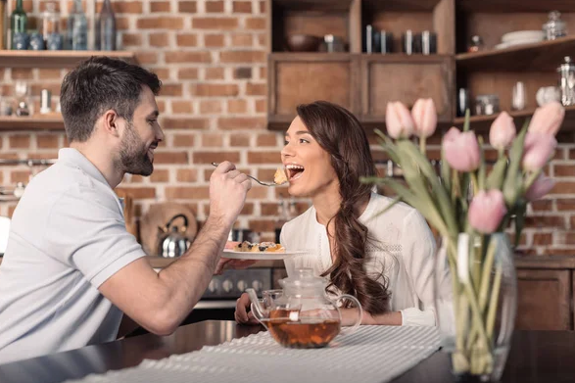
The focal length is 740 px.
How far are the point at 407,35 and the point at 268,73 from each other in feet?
2.46

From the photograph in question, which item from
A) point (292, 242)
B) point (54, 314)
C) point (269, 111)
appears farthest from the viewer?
point (269, 111)

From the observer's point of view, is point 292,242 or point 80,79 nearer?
point 80,79

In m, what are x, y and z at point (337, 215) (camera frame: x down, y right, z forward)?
(0.07, 0.15, 2.24)

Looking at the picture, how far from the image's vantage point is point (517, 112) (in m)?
3.51

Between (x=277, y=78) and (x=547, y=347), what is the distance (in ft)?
7.89

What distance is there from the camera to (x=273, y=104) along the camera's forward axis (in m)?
3.55

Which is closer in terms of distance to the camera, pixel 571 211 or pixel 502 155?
pixel 502 155

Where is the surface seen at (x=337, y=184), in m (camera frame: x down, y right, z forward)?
(-0.02, 0.16, 2.33)

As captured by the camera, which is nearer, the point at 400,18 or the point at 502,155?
the point at 502,155

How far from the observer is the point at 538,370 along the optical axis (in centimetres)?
114

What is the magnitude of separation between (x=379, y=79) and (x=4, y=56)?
71.6 inches

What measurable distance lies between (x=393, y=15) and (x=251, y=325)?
256 cm

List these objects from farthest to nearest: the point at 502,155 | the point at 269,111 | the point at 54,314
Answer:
the point at 269,111
the point at 54,314
the point at 502,155

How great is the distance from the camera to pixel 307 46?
3648mm

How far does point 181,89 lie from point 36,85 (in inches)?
29.2

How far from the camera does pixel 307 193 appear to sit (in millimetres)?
2313

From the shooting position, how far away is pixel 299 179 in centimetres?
230

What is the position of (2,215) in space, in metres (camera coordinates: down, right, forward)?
(0.12, -1.43, 3.71)

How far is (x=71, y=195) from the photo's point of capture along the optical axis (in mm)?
1553

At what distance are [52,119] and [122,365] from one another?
2.64m

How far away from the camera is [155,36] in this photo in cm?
385

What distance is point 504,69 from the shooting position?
3.82 meters
